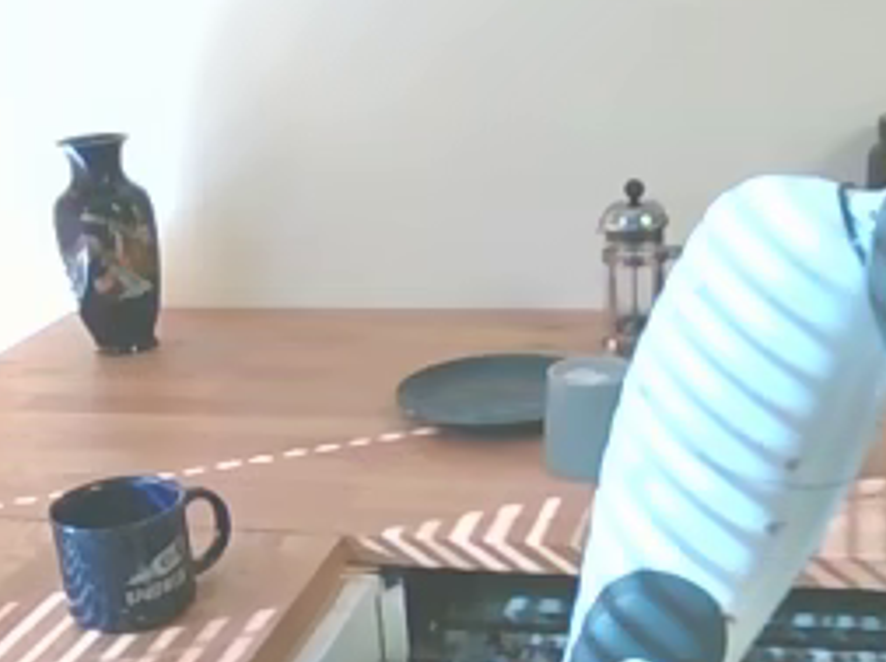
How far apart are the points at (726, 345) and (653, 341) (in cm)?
4.9
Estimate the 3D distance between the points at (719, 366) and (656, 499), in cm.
6.6
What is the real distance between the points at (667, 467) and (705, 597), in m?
0.059
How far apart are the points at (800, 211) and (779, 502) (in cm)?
12.3
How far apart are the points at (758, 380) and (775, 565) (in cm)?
8.6
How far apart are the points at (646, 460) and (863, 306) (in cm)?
11.3
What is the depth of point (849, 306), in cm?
56.4
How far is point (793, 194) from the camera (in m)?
0.575
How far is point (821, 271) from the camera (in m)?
0.560
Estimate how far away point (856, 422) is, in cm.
59.1
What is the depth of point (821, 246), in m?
0.560
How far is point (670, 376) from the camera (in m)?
0.603
